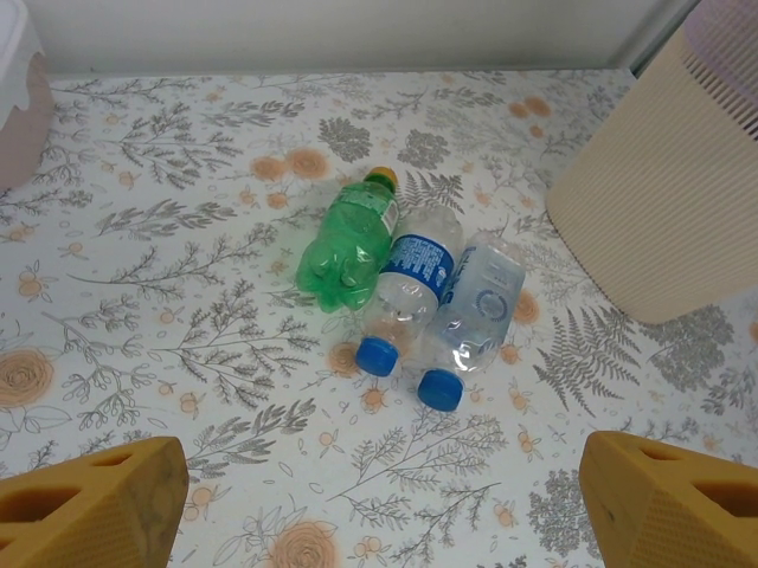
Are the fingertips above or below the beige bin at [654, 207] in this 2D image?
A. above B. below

B.

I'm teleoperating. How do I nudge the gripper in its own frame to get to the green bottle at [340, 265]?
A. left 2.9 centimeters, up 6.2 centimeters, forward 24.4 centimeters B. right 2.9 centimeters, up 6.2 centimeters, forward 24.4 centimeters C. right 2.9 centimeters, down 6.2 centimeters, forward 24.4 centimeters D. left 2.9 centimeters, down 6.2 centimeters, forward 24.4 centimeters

D.

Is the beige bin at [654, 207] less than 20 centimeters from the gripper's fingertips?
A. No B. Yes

A.

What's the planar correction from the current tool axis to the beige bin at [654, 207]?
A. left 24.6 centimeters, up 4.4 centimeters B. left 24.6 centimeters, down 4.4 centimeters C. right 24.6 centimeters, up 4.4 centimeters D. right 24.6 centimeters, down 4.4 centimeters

D.

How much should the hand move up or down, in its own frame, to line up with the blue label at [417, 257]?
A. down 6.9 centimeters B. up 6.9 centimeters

A.

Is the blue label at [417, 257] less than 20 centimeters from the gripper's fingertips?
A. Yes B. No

B.

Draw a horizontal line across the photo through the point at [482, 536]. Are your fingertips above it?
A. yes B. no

A.

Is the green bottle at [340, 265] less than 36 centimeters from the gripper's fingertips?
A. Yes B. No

A.

